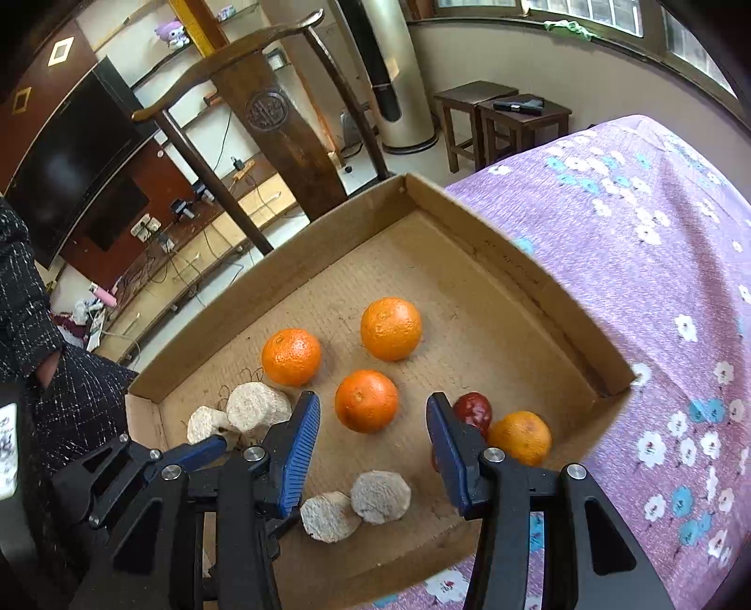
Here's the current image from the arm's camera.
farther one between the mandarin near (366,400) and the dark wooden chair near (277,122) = dark wooden chair
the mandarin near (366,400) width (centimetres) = 3
